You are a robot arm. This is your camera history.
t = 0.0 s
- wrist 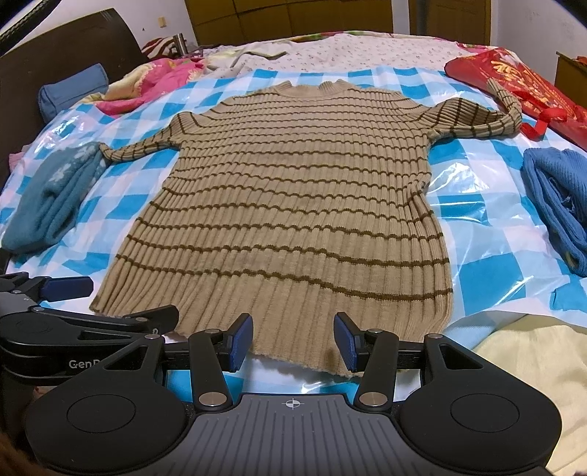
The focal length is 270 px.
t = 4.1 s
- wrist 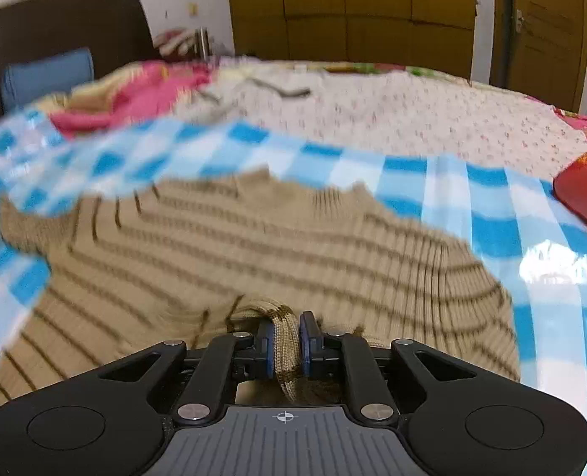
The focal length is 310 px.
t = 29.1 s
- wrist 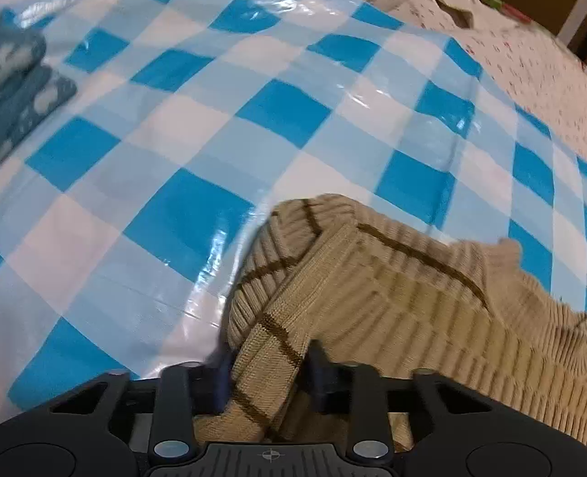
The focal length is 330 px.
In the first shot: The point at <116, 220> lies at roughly 328 mm from the camera.
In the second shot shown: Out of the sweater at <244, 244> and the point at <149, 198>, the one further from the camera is the point at <149, 198>.
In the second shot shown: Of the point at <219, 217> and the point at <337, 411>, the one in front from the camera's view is the point at <337, 411>.
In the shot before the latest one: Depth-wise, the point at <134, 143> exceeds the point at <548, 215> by 198 mm.
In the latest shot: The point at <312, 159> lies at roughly 224 mm from the camera.
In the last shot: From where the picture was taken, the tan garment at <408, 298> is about 169 mm away.
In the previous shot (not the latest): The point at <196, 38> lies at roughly 1285 mm from the camera.
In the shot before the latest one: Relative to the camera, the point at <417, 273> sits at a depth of 252 mm.
